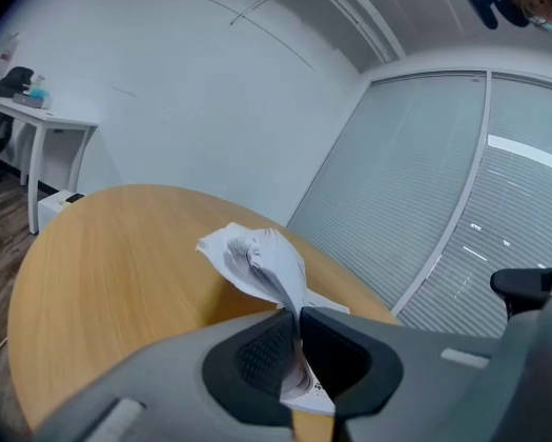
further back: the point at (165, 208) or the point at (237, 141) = the point at (237, 141)
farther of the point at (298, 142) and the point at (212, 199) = the point at (298, 142)
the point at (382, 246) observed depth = 704 millimeters
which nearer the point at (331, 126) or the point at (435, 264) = the point at (435, 264)
